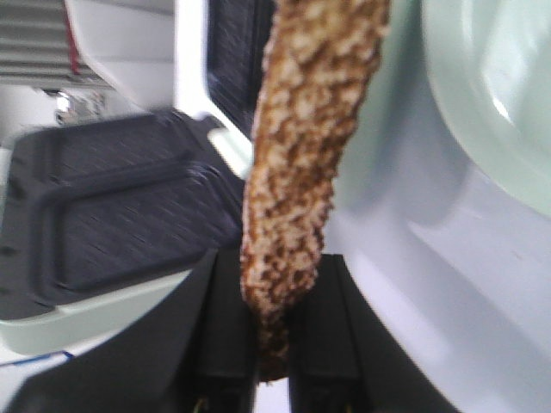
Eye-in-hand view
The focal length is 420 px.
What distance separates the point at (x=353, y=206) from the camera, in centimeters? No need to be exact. 33 cm from the camera.
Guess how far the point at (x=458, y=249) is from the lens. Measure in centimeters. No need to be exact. About 24 cm.
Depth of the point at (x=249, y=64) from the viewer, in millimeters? The depth is 333 mm.
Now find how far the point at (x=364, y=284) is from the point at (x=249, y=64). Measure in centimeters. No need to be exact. Somewhere around 19 cm.
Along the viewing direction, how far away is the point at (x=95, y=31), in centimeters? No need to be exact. Depth: 114 cm.
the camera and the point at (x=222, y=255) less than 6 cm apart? No.
